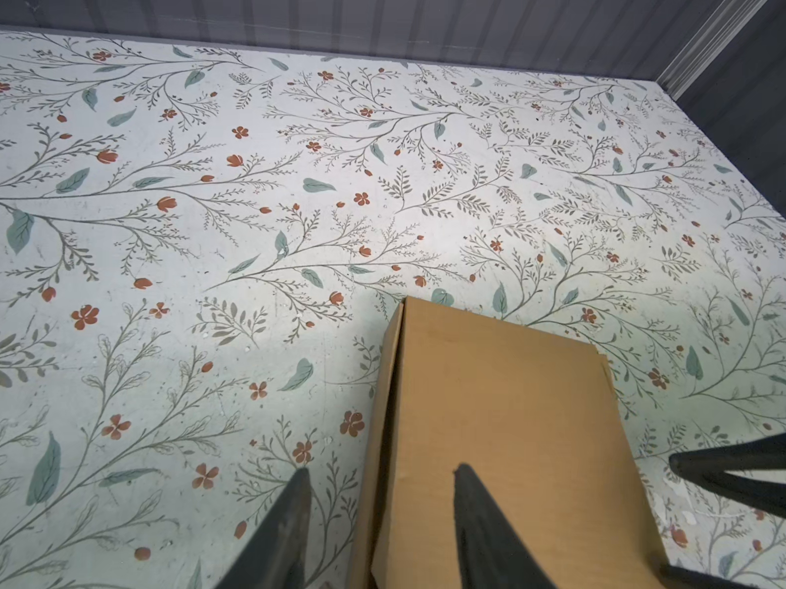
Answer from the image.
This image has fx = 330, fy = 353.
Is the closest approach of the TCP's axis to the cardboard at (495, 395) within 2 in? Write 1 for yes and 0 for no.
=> 0
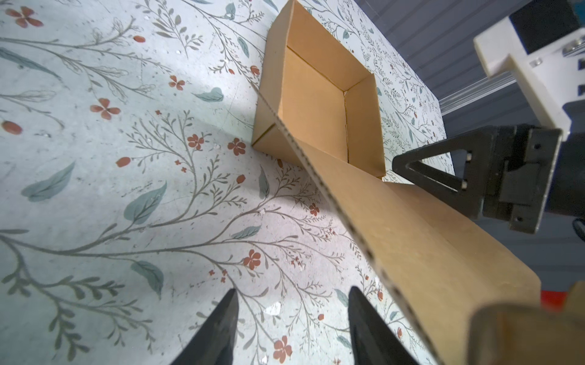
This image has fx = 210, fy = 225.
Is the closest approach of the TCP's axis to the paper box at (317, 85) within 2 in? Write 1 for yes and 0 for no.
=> 0
